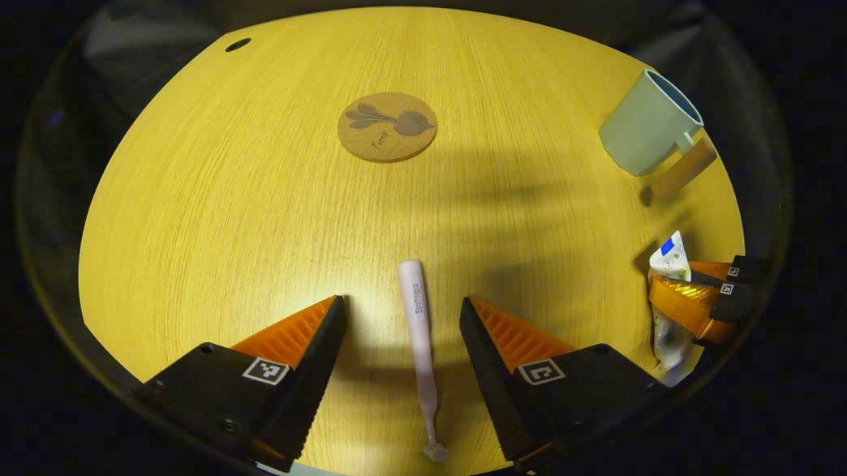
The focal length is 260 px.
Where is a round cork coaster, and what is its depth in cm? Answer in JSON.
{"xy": [387, 126], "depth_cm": 21.1}
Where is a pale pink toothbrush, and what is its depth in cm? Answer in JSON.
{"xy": [419, 327], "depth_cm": 13.6}
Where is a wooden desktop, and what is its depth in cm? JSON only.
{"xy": [224, 213], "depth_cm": 18.0}
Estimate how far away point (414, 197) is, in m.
0.19
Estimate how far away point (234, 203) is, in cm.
18.4
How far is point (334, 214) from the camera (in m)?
0.18
